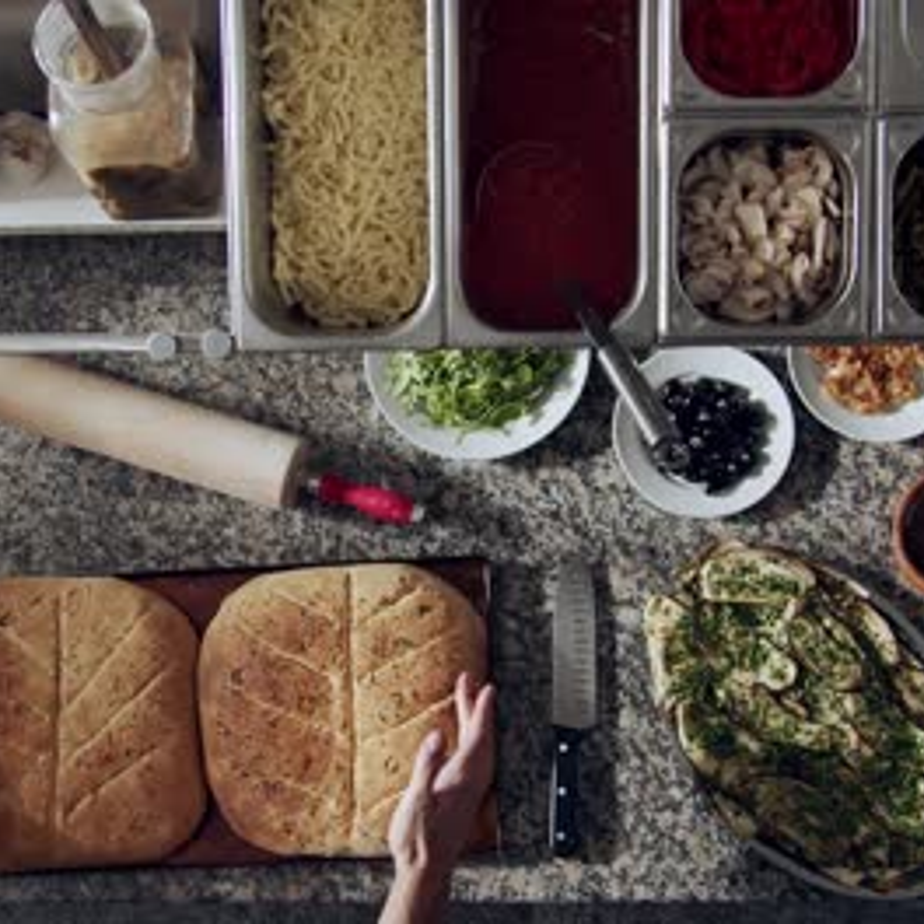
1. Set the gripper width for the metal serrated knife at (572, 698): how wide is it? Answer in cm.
4.6cm
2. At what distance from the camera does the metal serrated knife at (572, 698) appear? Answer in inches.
99.2in
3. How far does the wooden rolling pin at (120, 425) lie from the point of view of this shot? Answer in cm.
251.9cm
